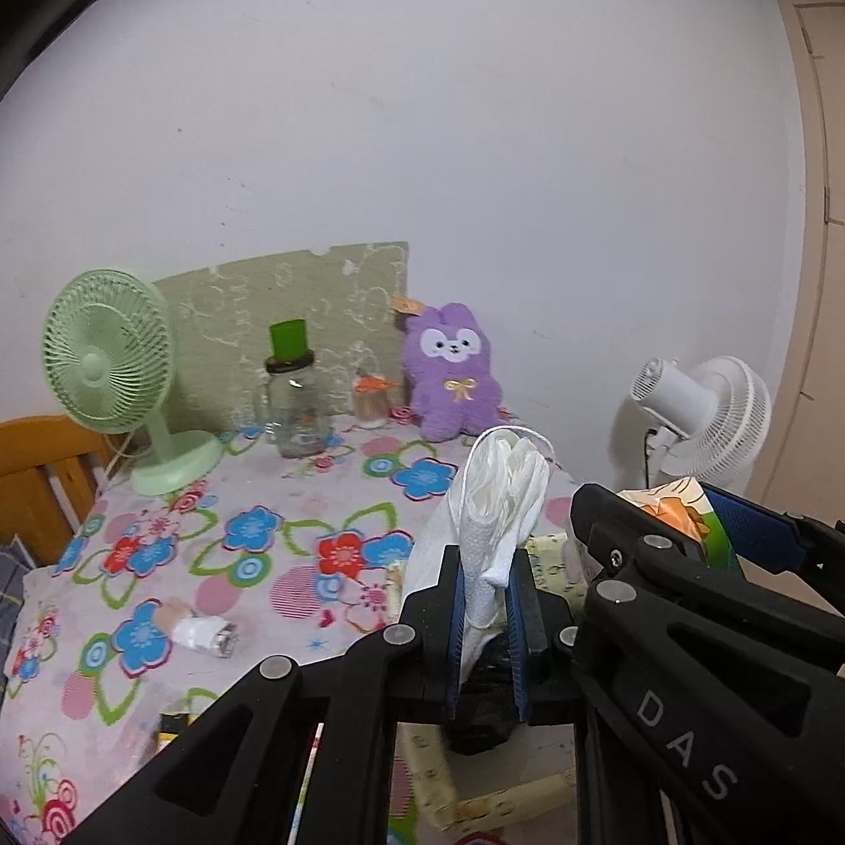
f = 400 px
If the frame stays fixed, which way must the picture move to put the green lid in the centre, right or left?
right

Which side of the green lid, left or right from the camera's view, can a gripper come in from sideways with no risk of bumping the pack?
left

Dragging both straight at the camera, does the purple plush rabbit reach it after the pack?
yes

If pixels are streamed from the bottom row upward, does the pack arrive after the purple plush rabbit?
no

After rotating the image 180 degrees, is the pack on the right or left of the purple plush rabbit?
left

